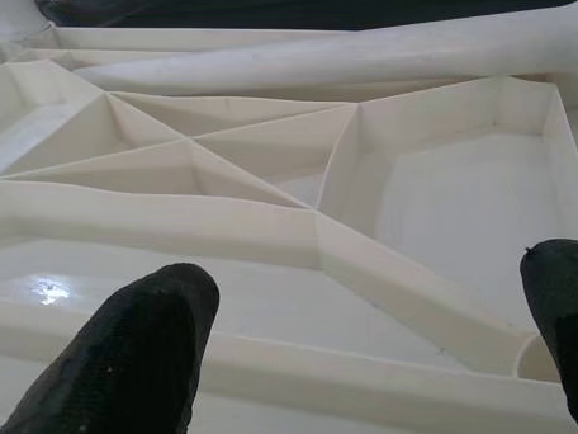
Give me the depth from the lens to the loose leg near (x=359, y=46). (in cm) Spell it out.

Twenty-nine centimetres

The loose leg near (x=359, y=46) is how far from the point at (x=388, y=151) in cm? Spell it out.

Seven centimetres

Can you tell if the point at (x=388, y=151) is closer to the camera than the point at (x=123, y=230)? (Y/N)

N

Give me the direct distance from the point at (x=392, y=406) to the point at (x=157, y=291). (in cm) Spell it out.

Nine centimetres

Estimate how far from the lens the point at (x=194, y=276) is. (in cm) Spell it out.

Ten centimetres

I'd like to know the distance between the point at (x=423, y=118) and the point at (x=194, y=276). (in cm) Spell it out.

Twenty centimetres

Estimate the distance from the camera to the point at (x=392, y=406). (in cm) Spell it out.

Fifteen centimetres

